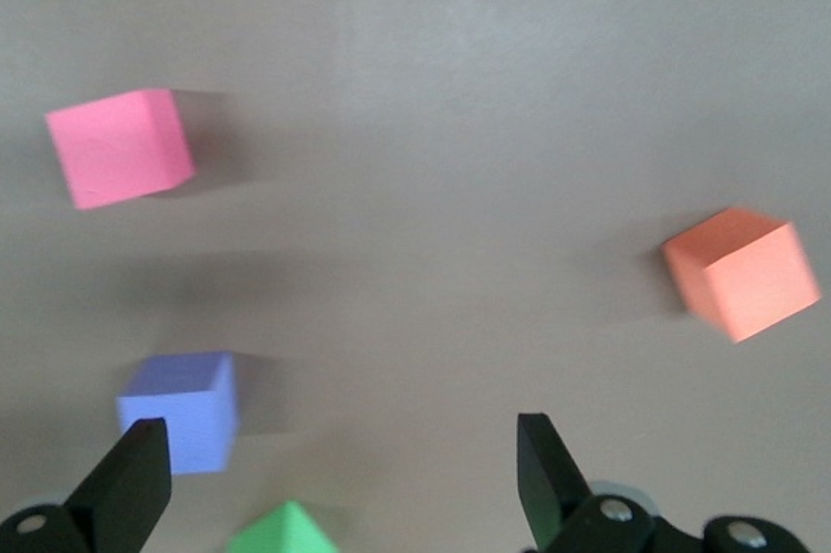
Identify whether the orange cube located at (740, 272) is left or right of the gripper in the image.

right

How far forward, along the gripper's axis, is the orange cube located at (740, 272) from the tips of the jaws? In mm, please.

roughly 222 mm

